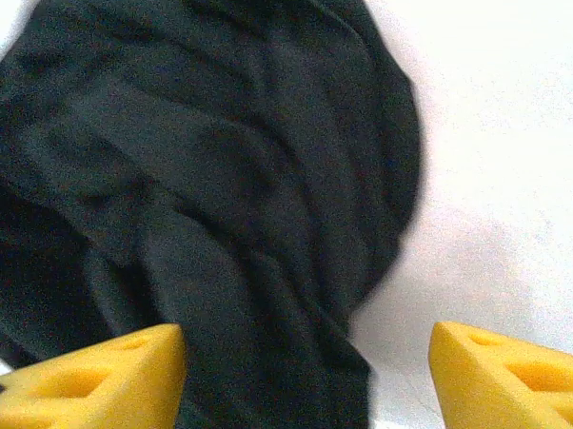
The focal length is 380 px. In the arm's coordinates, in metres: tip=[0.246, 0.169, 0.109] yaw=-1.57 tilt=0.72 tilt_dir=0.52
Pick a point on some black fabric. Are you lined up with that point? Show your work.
Black fabric: at (210, 150)
Where the gripper would land if it went straight down: (387, 301)
Error right in the picture ≈ -0.051 m
Error up in the picture ≈ 0.063 m
Picture right, in the arm's axes = (cos(yaw), sin(yaw)) = (cos(-1.57), sin(-1.57)) = (0.001, -1.000)
Picture up, in the arm's axes = (-sin(yaw), cos(yaw)) = (1.000, 0.001)
Move = error right × picture right + error up × picture up = -0.051 × (0.001, -1.000) + 0.063 × (1.000, 0.001) = (0.063, 0.051) m
New position = tip + move = (0.246, 0.169) + (0.063, 0.051) = (0.309, 0.220) m
Length of the move = √(0.063² + 0.051²) = 0.081 m
Lined up (within 0.02 m)? 0.081 ≥ 0.02, so no
